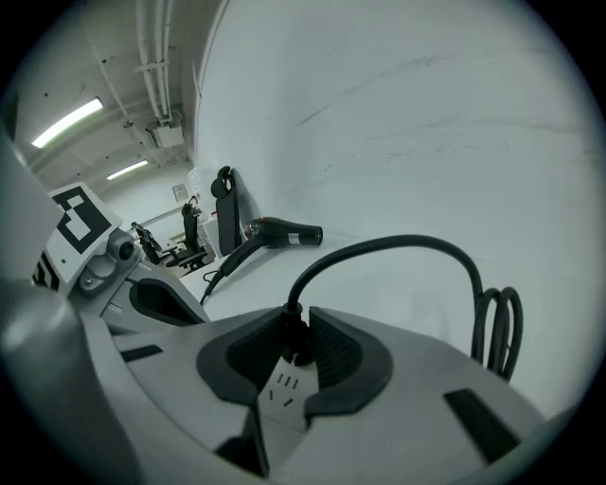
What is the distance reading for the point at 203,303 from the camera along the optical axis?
23.0cm

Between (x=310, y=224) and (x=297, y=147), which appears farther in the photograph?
(x=310, y=224)

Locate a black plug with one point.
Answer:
[295,344]

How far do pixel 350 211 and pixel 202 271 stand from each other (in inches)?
17.43

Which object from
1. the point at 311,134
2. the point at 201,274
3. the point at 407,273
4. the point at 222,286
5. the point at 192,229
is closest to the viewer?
the point at 407,273

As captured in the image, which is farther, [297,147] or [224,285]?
[297,147]

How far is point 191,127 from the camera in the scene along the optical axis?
1798mm

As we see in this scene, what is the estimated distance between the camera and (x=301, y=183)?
1.342 feet

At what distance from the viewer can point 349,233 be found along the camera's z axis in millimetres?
345

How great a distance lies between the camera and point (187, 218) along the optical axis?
1.797 meters

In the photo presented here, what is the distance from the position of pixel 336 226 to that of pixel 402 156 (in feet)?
0.734

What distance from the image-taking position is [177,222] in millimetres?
3414

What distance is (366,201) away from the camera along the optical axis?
0.278 metres

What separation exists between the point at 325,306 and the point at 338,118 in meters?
0.344

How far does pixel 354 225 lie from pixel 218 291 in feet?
1.097

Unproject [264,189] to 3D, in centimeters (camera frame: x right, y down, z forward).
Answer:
(-16.6, -22.0, 60.7)

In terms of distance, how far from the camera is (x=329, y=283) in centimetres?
21.2

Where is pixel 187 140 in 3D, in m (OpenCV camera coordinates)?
(-2.812, -2.438, 2.548)
